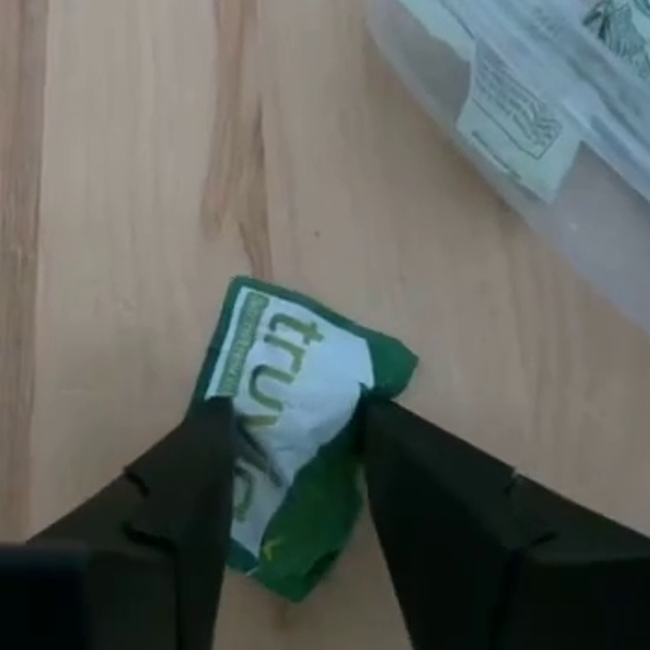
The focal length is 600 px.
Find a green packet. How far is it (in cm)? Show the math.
Position in the image: (298, 363)
Edges: (231, 565), (328, 310)
Apparent span = √((328 - 231)² + (565 - 310)²) = 273 px
True span ≈ 4.7 cm
Distance from the camera = focal length · true span / apparent span = 600 · 4.7 / 273 = 10.3 cm
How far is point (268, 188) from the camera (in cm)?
11.6
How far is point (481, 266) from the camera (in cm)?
11.1
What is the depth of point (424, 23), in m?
0.120
